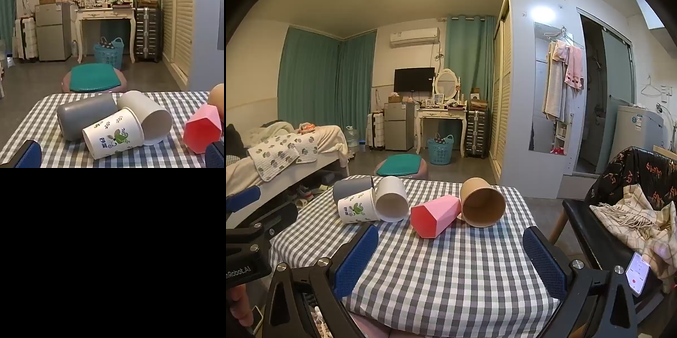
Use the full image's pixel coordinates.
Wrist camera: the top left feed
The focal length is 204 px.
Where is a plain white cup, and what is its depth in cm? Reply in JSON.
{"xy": [148, 117], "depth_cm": 32.6}
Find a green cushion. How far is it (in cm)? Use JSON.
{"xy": [93, 79], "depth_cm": 79.1}
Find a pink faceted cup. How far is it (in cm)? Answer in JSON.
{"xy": [203, 130], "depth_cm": 30.5}
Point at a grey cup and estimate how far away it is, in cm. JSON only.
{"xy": [85, 117], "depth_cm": 34.3}
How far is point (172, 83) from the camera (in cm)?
201.7
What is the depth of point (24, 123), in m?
0.41
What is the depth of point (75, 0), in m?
2.77
